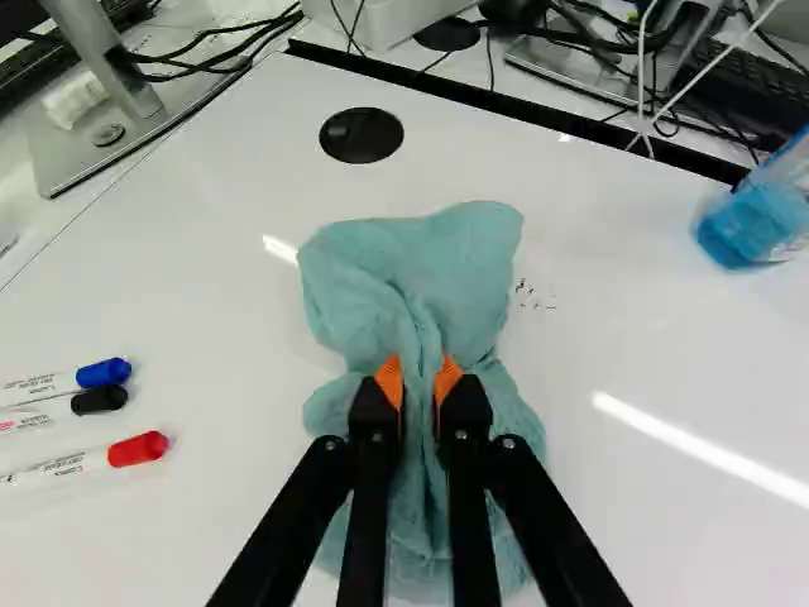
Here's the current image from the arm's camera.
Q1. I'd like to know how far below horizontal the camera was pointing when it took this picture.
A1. 63°

